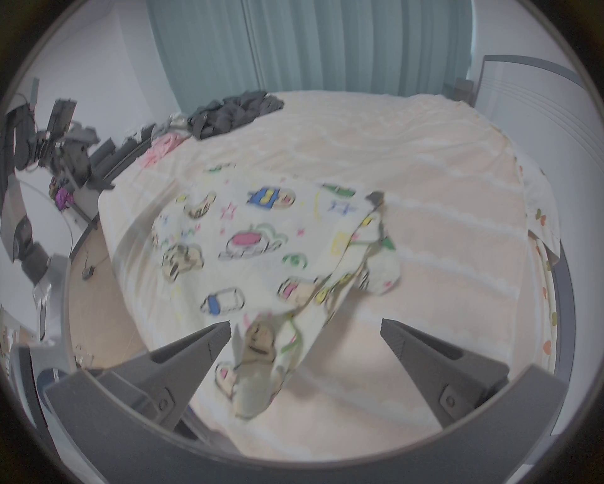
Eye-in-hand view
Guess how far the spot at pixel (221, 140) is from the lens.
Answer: 18.5 in
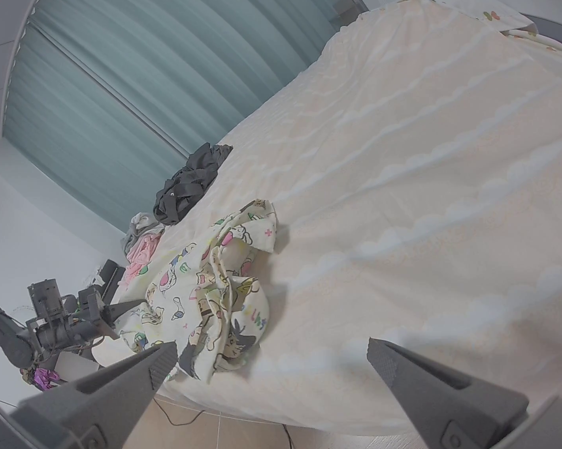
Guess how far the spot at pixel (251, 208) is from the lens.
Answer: 9.9 in
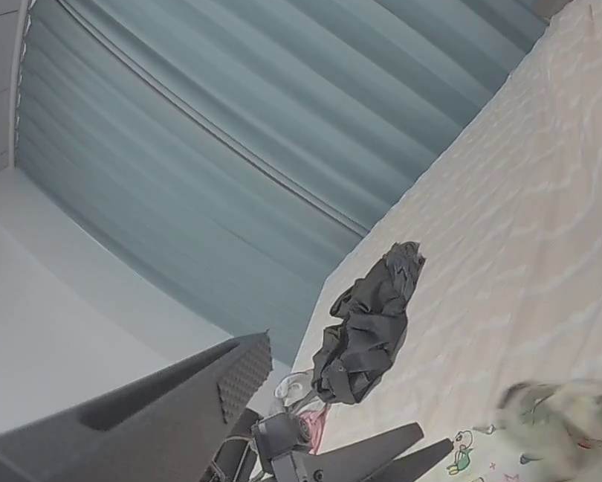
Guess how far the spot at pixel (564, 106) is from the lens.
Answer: 20.2 in
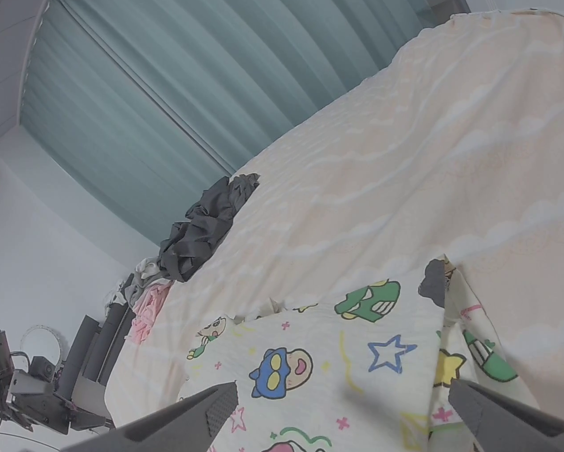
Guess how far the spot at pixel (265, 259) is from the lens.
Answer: 14.7 in
